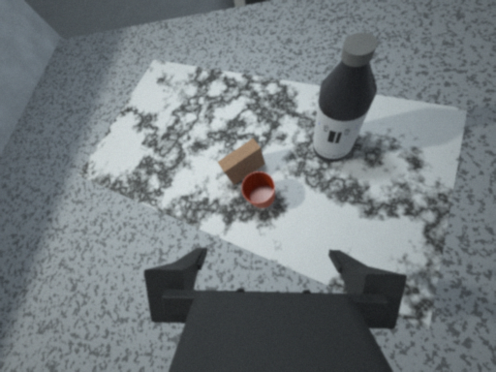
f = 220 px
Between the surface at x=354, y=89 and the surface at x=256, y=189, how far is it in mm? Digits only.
210
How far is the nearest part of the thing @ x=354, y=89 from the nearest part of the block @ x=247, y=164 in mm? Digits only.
89
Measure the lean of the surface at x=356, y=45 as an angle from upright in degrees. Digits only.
90
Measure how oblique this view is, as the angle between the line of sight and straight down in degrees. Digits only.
24
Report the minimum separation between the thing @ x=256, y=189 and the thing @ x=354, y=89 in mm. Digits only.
93
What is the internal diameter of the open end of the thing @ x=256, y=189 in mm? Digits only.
50
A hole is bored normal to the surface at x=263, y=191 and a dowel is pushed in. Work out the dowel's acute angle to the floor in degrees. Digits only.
90
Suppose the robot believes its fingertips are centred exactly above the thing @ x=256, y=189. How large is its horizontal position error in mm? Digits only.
110
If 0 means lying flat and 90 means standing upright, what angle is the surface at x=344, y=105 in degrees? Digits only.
64
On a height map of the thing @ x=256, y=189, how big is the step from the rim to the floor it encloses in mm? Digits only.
44
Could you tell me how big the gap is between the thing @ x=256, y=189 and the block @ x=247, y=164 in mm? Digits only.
23
